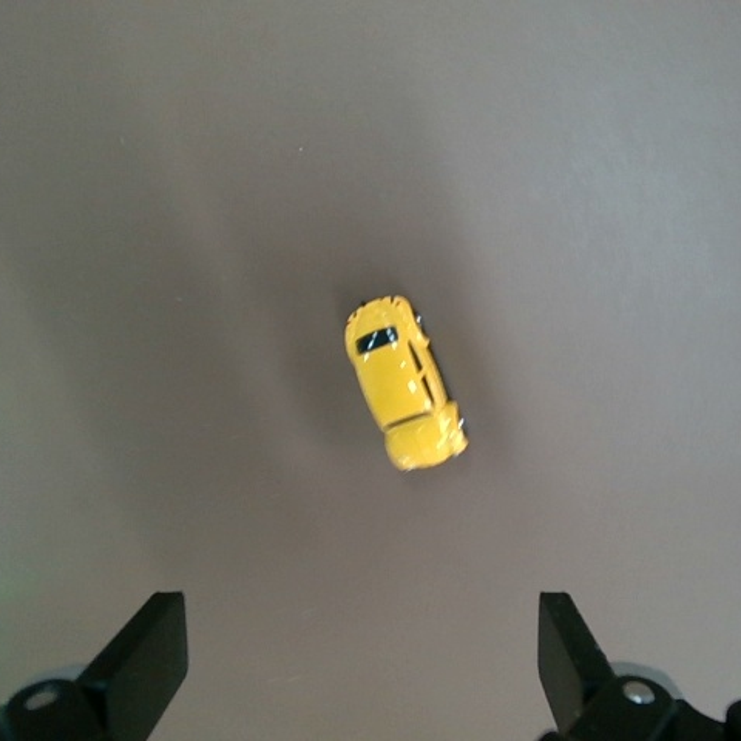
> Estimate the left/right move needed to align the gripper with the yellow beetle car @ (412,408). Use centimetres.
right 1.6
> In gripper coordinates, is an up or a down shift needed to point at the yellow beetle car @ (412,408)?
up
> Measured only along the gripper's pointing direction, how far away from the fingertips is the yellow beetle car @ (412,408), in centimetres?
17.8
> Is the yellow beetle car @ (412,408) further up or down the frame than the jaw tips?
up
